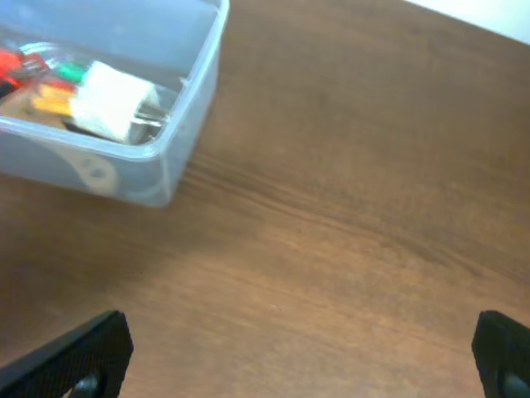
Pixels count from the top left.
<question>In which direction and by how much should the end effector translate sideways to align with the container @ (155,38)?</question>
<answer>5.7 inches to the left</answer>
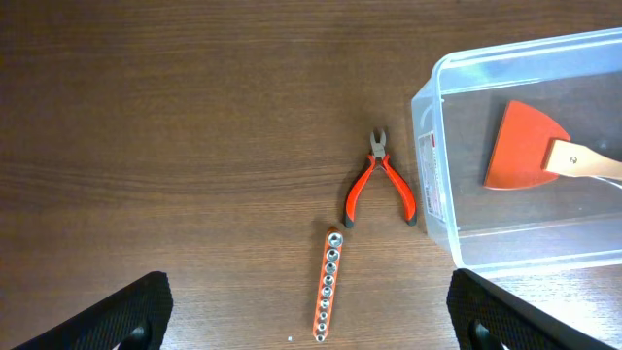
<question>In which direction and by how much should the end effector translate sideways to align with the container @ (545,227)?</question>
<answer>10.4 inches to the right</answer>
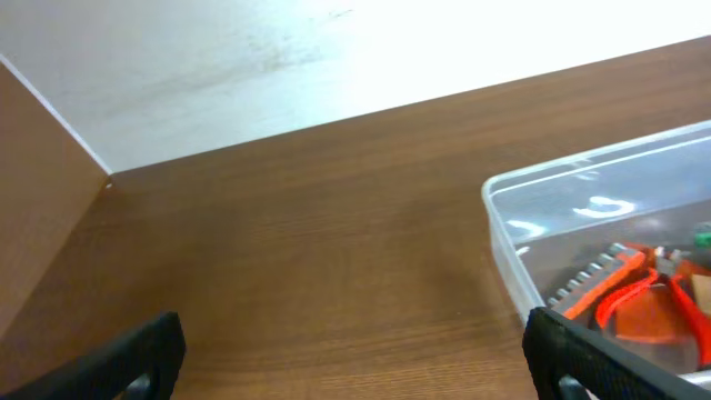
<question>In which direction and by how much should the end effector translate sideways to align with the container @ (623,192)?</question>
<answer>10.3 inches to the right</answer>
